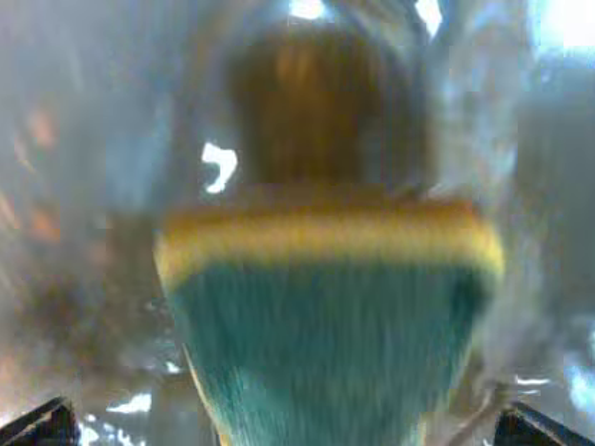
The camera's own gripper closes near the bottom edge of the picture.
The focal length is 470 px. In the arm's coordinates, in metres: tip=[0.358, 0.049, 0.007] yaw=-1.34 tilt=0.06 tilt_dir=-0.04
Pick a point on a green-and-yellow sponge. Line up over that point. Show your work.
Green-and-yellow sponge: at (325, 359)
Where the gripper would land: (283, 394)
Offset right in the picture ~ 0.006 m
Offset up in the picture ~ 0.025 m
Picture right, in the arm's axes = (cos(yaw), sin(yaw)) = (cos(-1.34), sin(-1.34)) = (0.229, -0.973)
Picture up, in the arm's axes = (-sin(yaw), cos(yaw)) = (0.973, 0.229)
Move = offset right * picture right + offset up * picture up = 0.006 * (0.229, -0.973) + 0.025 * (0.973, 0.229) = (0.026, 0.000) m
Goal = tip + move = (0.358, 0.049) + (0.026, 0.000) = (0.384, 0.049) m
Length of the move = sqrt(0.026**2 + 0.000**2) = 0.026 m
Lined up already (within 0.02 m)? 0.026 >= 0.02, so no
